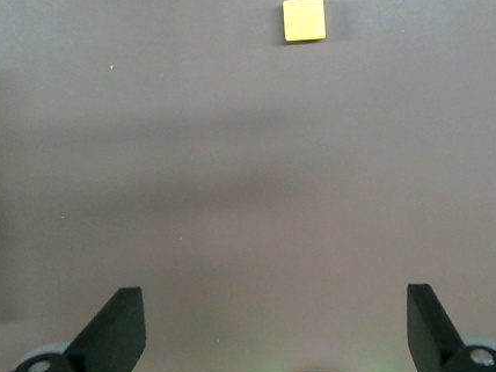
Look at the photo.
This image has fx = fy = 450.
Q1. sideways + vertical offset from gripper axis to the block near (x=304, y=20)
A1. right: 0.5 in and up: 5.8 in

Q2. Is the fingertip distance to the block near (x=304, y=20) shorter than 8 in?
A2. no

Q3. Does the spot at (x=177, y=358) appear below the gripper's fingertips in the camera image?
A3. yes

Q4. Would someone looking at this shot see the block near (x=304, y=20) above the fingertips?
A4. yes

